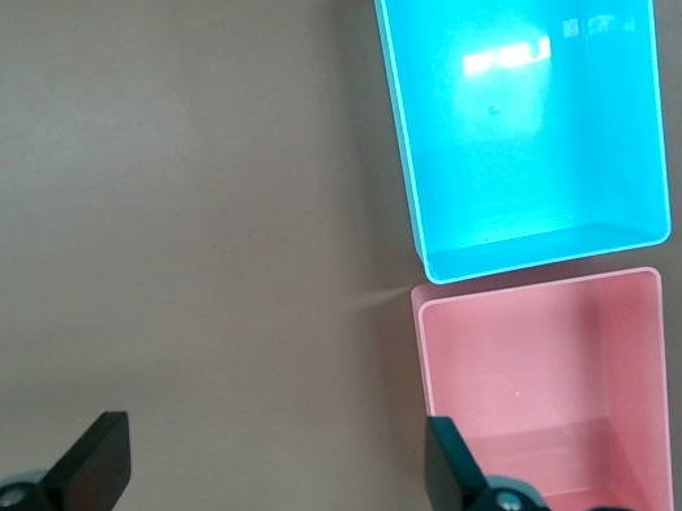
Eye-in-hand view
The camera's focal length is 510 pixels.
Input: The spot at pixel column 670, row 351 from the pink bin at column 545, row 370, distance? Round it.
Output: about 15 centimeters
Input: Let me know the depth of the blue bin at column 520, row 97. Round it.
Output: about 56 centimeters
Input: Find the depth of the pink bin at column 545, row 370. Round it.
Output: about 62 centimeters
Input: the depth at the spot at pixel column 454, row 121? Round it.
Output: about 56 centimeters
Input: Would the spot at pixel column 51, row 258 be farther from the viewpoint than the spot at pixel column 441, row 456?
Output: yes
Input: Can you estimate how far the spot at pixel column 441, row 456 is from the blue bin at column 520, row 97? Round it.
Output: about 52 centimeters
